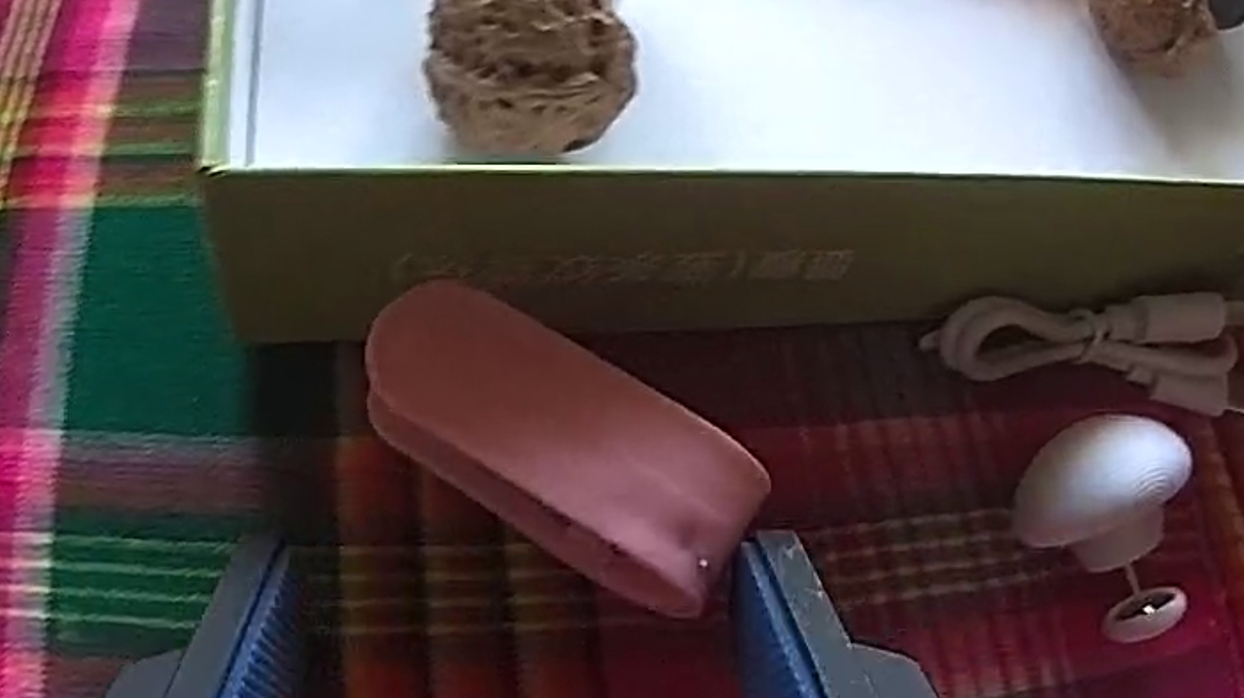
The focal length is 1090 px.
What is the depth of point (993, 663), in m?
0.128
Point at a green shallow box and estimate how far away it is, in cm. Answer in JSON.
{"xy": [883, 112], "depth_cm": 17.8}
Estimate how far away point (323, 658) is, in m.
0.122
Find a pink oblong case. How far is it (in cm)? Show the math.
Location: (617, 480)
Endpoints: (369, 333), (734, 552)
Apparent size = √((734 - 369)² + (552 - 333)²) = 426 px
True size ≈ 4.7 cm
Depth = focal length · true size / apparent size = 1090 · 4.7 / 426 = 12.0 cm
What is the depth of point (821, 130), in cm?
17.4
